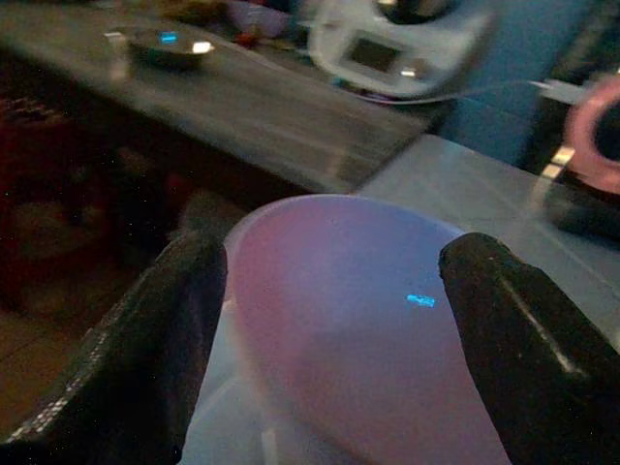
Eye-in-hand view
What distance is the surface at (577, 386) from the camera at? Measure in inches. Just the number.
2.2
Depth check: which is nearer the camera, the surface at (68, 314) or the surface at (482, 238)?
surface at (482, 238)
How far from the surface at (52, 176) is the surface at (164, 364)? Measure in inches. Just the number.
38.7
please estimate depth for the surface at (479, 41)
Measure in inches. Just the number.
25.2
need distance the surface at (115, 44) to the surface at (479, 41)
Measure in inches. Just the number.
22.0
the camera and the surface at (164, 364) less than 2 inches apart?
No.
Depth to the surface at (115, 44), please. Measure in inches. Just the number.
22.0
